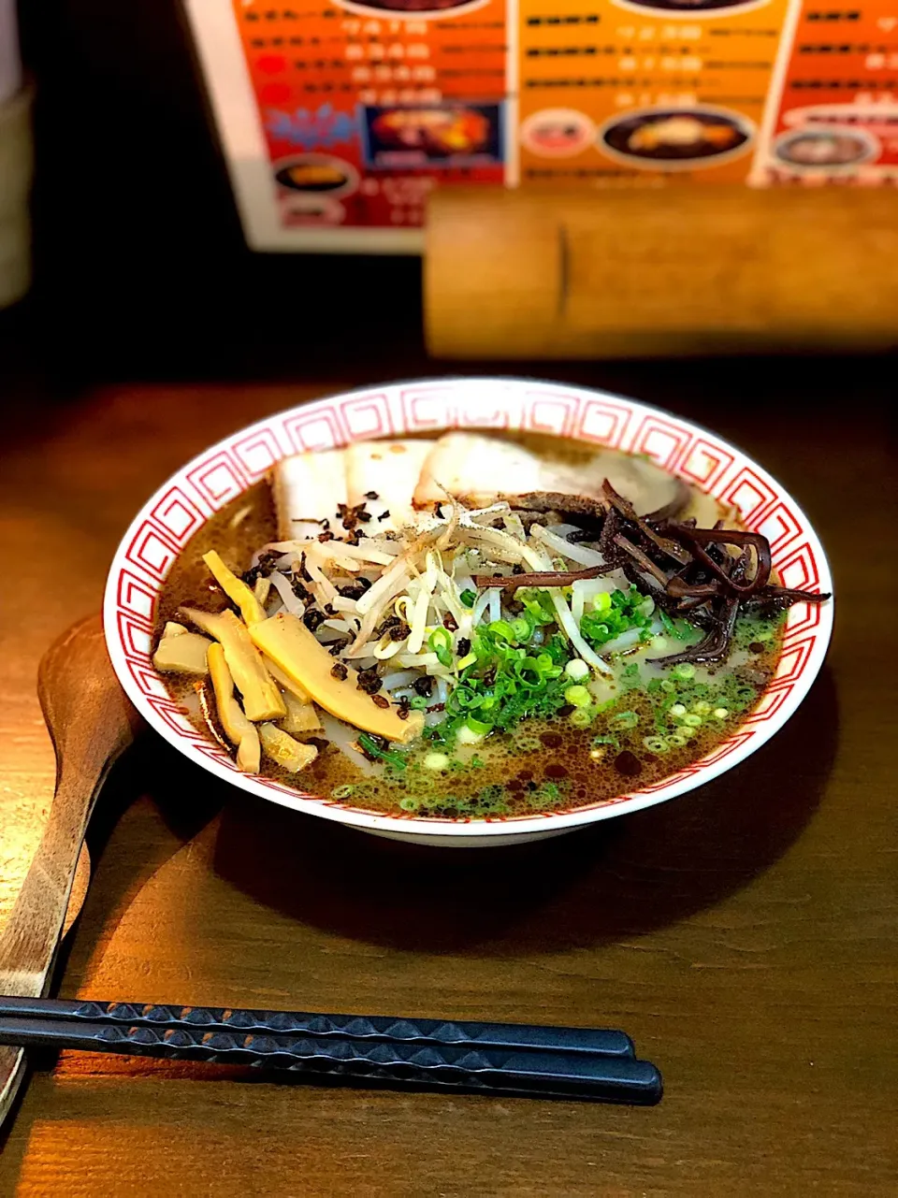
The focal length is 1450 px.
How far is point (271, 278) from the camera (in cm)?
61.0
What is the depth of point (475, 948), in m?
0.359
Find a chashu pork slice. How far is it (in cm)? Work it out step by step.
Pixel: (535, 473)
Edge pixels: (422, 469), (679, 483)
Size in pixels = sqrt((679 - 422)^2 + (483 - 469)^2) = 257 px
True size ≈ 8.1 cm
Depth = focal length * true size / size in pixels = 1450 * 8.1 / 257 = 45.7 cm
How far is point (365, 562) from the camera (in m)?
0.418
